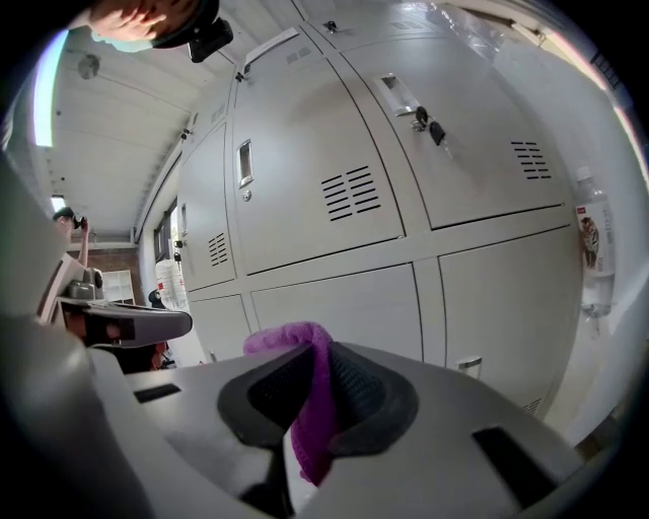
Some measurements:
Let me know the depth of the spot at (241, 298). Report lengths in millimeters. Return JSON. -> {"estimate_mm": 268}
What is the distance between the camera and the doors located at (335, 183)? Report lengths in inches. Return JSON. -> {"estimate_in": 7.5}
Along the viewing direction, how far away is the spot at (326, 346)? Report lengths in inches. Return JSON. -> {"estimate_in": 4.2}
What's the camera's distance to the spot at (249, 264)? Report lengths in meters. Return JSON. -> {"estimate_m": 0.253}
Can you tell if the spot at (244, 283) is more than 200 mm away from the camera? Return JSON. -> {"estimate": true}
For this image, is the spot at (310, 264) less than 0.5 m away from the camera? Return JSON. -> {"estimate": true}
